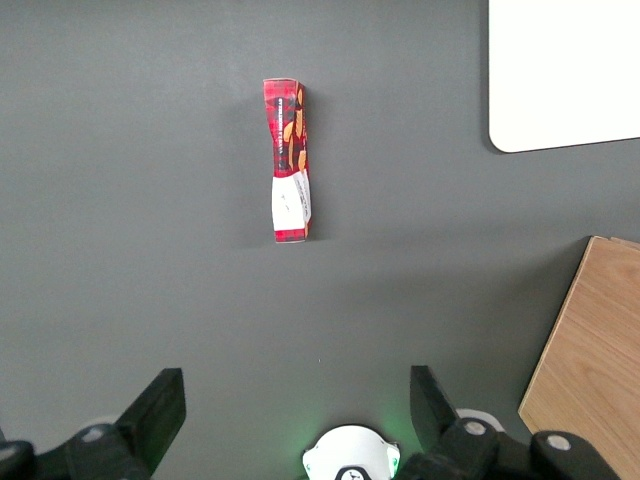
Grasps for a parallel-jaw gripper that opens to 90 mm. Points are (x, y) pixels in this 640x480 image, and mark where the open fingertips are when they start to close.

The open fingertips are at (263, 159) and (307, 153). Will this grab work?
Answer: Yes

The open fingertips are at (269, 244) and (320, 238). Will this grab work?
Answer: No

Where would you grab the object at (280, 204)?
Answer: [[260, 164], [312, 165]]

